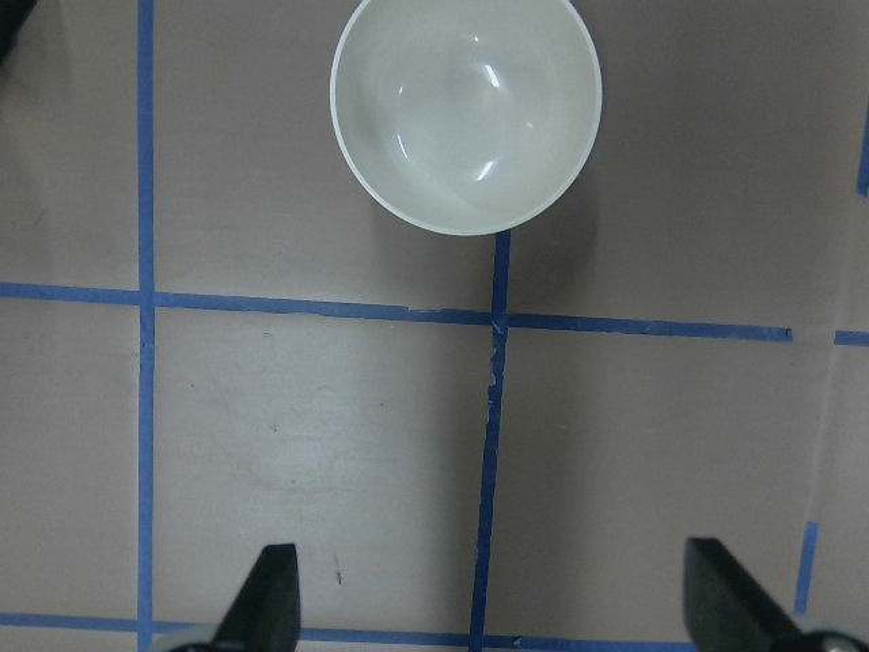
Q: Moving forward 0.4 metres along where it's aimed, does the hand stay short of the bowl seen at 466,101? Write 1 for yes and 0 for no.
A: 0
Q: How far vertically does the bowl seen at 466,101 sit from the gripper's forward line, in the gripper's own frame in meters? Just the number. Positive means up.
A: +0.177
